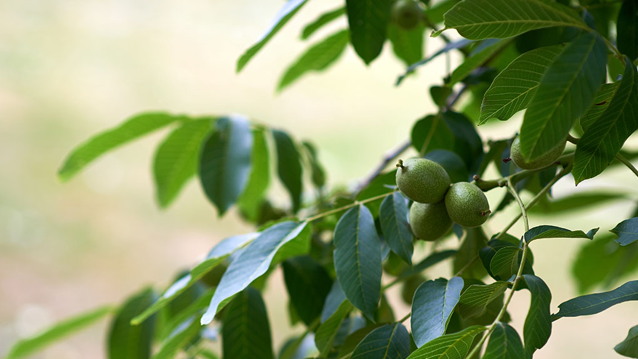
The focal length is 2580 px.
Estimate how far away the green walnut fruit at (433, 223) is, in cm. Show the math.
Edges: (408, 222), (453, 222)
True span ~ 3.6 cm
Span in pixels = 453 - 408 = 45 px
Depth = focal length * true span / span in pixels = 2580 * 3.6 / 45 = 206.4 cm
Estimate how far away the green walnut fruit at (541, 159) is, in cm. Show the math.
Edges: (510, 150), (561, 154)
True span ~ 4.0 cm
Span in pixels = sqrt((561 - 510)**2 + (154 - 150)**2) = 51 px
Depth = focal length * true span / span in pixels = 2580 * 4.0 / 51 = 202.4 cm
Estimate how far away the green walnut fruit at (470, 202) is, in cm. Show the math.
Edges: (445, 204), (489, 204)
True span ~ 3.4 cm
Span in pixels = 489 - 445 = 44 px
Depth = focal length * true span / span in pixels = 2580 * 3.4 / 44 = 199.4 cm
